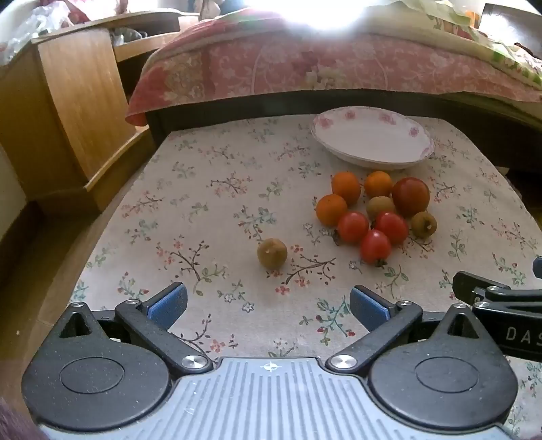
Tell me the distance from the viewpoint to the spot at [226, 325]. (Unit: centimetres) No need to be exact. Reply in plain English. I'd estimate 19 cm.
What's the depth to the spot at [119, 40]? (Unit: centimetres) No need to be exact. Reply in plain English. About 64 cm.
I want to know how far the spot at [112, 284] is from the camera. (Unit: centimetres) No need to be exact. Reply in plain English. About 22 cm from the camera.
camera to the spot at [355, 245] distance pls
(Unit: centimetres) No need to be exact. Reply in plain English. The camera is 23 cm from the spot at [355, 245].
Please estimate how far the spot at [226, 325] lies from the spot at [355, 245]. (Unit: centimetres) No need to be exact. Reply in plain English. Looks like 14 cm.
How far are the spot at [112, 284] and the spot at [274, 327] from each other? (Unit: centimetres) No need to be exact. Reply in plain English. About 17 cm.
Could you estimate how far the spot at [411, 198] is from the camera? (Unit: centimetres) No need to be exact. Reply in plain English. It's 23 cm away.
